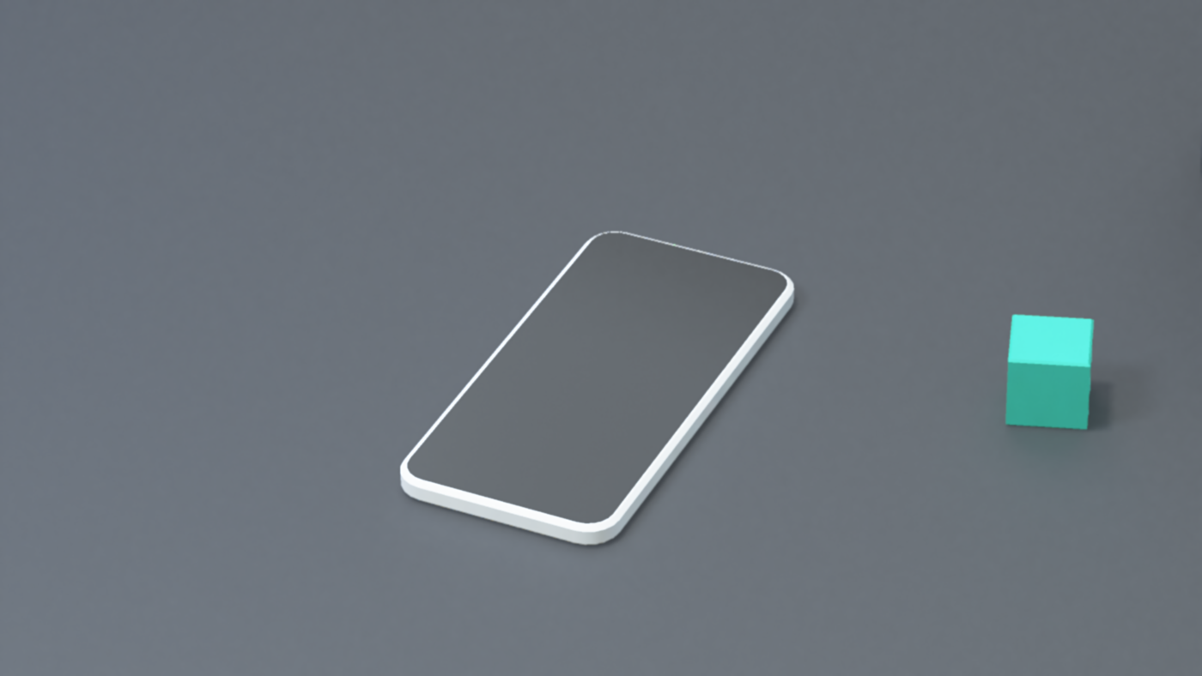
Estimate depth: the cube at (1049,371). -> 5.1 feet
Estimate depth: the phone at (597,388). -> 5.2 feet
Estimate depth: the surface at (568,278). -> 5.4 feet
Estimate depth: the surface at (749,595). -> 5.0 feet
